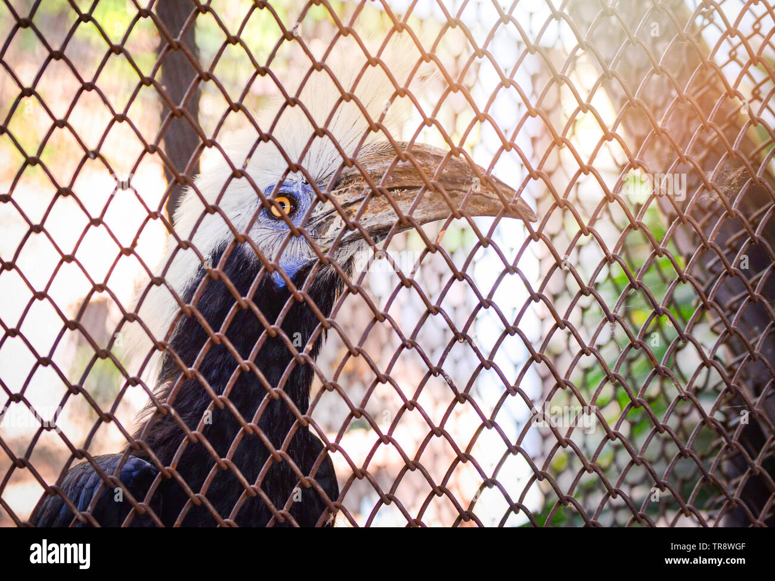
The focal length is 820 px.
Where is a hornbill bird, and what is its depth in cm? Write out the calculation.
Position in the image: (266, 307)
Opposite edges: (142, 524), (398, 51)
Span in pixels = √((398 − 142)² + (524 − 51)²) = 538 px
Actual span ≈ 37.0 cm
Depth = focal length × actual span ÷ span in pixels = 820 × 37.0 ÷ 538 = 56.4 cm
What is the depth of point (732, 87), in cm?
46.6
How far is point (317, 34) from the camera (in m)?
0.690
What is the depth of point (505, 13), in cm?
44.0
